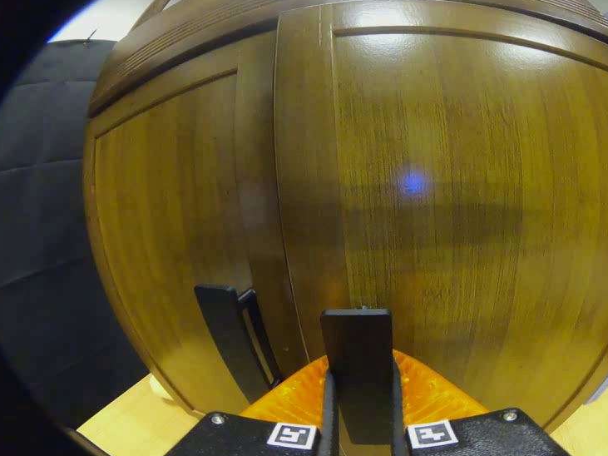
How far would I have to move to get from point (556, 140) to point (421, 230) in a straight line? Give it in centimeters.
11.2 centimeters
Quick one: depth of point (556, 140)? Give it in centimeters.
9.8 centimeters
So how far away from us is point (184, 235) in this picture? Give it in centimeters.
19.7 centimeters
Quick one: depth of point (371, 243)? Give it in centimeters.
15.2 centimeters
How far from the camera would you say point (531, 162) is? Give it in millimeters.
108 millimeters
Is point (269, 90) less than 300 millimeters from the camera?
yes
